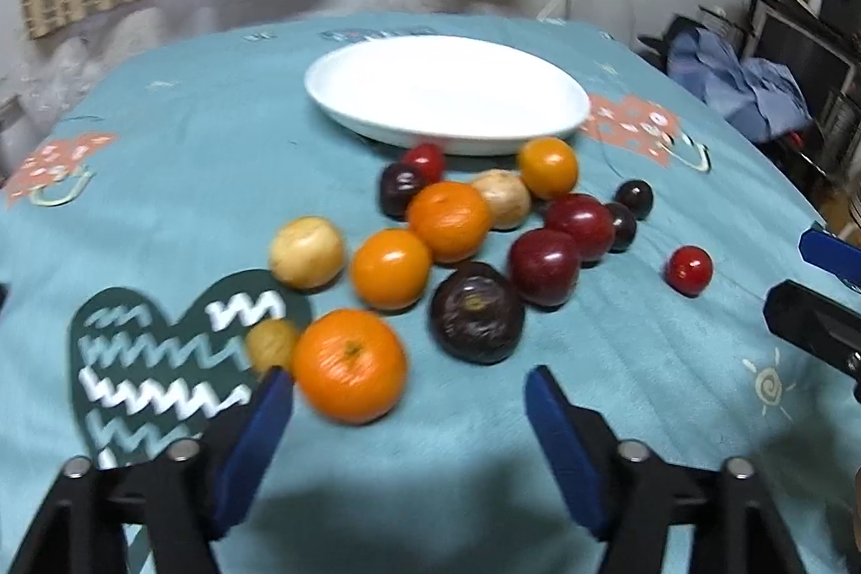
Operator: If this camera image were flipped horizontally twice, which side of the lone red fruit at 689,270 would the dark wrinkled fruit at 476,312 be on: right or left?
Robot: left
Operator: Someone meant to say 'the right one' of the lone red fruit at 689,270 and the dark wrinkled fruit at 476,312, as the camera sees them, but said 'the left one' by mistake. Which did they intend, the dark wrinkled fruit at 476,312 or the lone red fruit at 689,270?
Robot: the lone red fruit
